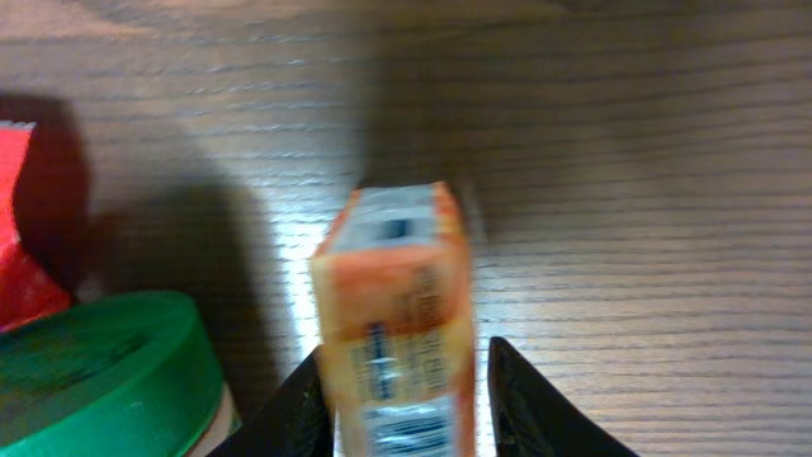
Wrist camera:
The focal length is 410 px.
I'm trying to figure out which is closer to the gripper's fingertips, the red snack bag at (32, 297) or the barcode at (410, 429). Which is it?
The barcode.
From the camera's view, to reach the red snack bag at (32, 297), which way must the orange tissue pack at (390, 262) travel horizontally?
Left.
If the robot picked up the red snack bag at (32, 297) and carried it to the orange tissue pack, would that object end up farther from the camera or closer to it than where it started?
Closer.
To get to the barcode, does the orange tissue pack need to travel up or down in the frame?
Down.
